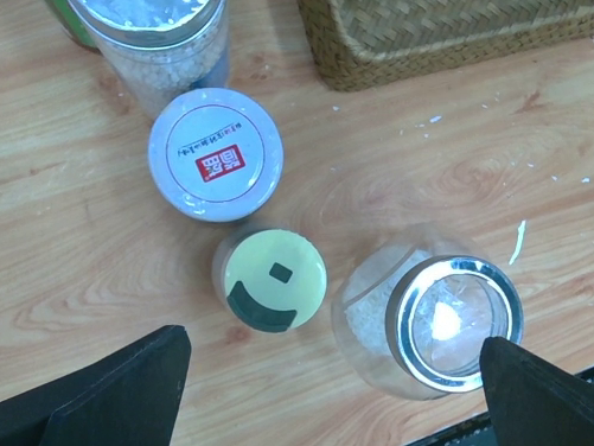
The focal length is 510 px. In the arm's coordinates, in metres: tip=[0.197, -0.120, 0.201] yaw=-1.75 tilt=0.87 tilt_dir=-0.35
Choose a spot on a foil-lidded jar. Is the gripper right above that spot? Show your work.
Foil-lidded jar: at (155, 24)
Spot straight below the gripper: (296, 310)
Error right in the picture ≈ -0.055 m
Error up in the picture ≈ 0.103 m
Picture right, in the arm's axes = (cos(yaw), sin(yaw)) = (cos(-1.75), sin(-1.75)) = (-0.178, -0.984)
Picture up, in the arm's axes = (-sin(yaw), cos(yaw)) = (0.984, -0.178)
Move = error right · picture right + error up · picture up = -0.055 · (-0.178, -0.984) + 0.103 · (0.984, -0.178) = (0.111, 0.036) m
New position = tip + move = (0.197, -0.120) + (0.111, 0.036) = (0.308, -0.084) m
Distance to move = √(0.111² + 0.036²) = 0.117 m
Lined up (within 0.02 m)? 0.117 ≥ 0.02, so no
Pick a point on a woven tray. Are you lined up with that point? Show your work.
Woven tray: at (393, 31)
Spot straight below the gripper: (296, 310)
Error right in the picture ≈ 0.075 m
Error up in the picture ≈ 0.177 m
Picture right, in the arm's axes = (cos(yaw), sin(yaw)) = (cos(-1.75), sin(-1.75)) = (-0.178, -0.984)
Picture up, in the arm's axes = (-sin(yaw), cos(yaw)) = (0.984, -0.178)
Move = error right · picture right + error up · picture up = 0.075 · (-0.178, -0.984) + 0.177 · (0.984, -0.178) = (0.161, -0.105) m
New position = tip + move = (0.197, -0.120) + (0.161, -0.105) = (0.358, -0.225) m
Distance to move = √(0.161² + (-0.105)²) = 0.192 m
Lined up (within 0.02 m)? 0.192 ≥ 0.02, so no
